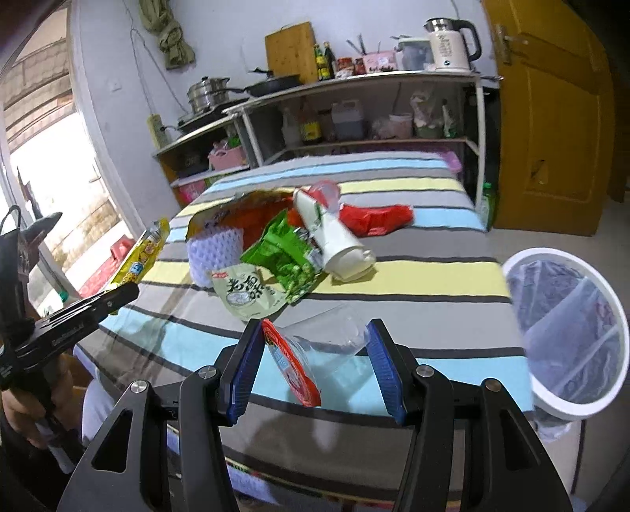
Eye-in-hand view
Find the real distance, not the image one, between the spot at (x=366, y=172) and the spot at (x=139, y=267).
38.8 cm.
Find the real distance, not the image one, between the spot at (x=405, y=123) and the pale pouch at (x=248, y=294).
116.5 cm.
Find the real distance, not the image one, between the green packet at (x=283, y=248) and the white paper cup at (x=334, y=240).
4.5 cm.
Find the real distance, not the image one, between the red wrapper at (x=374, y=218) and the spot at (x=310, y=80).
118.5 cm.
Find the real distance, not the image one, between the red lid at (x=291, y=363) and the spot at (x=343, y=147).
131.8 cm.
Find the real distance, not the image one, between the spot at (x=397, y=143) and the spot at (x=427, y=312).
116.7 cm.
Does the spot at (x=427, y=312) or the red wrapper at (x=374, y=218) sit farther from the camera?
The red wrapper at (x=374, y=218).
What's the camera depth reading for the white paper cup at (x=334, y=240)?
19.4 cm.
